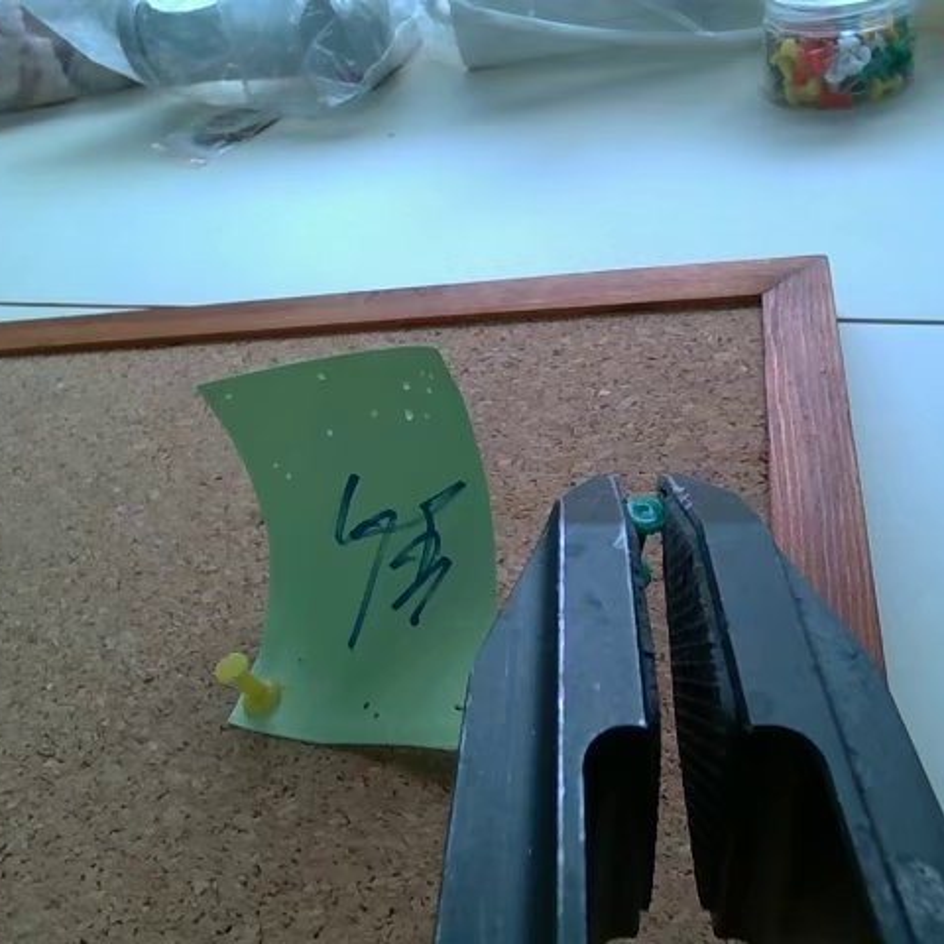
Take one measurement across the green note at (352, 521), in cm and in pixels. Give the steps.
Actual span ≈ 7.1 cm
Edge pixels: (337, 357), (374, 744)
Span in the image = √((374 − 337)² + (744 − 357)²) = 389 px
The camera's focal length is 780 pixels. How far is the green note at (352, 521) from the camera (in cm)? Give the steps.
Depth = focal length × actual span ÷ span in the image = 780 × 7.1 ÷ 389 = 14.2 cm
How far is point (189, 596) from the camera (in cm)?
17.3
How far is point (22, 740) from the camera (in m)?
0.154
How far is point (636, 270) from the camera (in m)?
0.228
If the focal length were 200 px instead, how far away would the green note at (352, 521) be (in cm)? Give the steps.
Depth = focal length × actual span ÷ span in the image = 200 × 7.1 ÷ 389 = 3.7 cm
